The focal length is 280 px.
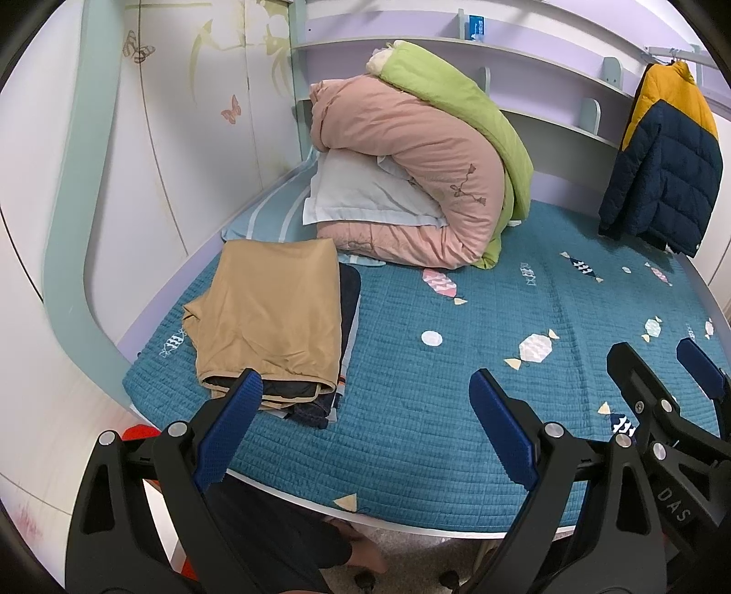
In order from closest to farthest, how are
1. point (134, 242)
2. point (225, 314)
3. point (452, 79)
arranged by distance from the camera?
point (225, 314), point (134, 242), point (452, 79)

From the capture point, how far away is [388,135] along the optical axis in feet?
1.836

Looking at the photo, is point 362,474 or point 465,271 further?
point 465,271

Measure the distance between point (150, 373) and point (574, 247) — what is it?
1.295 metres

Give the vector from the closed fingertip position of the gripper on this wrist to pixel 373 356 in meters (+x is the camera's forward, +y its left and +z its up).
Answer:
(0.394, -0.016, -0.084)

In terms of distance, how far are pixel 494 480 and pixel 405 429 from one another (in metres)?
0.177

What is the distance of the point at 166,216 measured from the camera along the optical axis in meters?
0.546

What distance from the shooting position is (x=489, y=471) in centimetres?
34.8

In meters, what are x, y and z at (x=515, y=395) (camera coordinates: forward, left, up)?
(0.444, -0.277, -0.187)

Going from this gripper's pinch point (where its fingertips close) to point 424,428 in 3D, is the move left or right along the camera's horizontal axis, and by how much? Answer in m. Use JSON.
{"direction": "right", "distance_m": 0.096}

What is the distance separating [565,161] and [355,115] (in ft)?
3.146

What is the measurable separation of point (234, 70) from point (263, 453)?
990 mm

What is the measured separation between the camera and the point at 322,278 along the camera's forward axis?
0.447m

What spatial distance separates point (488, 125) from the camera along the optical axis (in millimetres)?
554

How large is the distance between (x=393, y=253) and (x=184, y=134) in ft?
2.081

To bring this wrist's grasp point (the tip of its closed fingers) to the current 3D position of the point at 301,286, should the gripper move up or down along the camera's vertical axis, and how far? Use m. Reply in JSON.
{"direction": "up", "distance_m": 0.046}

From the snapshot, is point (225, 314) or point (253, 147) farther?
point (253, 147)

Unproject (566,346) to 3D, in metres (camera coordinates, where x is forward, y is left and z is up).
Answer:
(0.511, -0.457, -0.118)

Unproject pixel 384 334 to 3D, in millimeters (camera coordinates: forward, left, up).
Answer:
(562, -37, -82)

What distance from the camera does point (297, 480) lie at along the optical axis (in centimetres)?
35.1

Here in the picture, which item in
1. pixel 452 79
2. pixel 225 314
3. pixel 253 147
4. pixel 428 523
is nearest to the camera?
pixel 428 523

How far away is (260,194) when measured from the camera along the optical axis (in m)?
0.900

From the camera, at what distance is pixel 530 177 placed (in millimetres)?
710

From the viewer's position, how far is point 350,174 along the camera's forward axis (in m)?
0.650

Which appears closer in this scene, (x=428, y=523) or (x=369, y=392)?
(x=428, y=523)

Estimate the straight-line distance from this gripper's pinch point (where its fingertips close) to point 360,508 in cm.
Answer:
34.1

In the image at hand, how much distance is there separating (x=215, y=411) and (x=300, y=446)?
0.376 metres
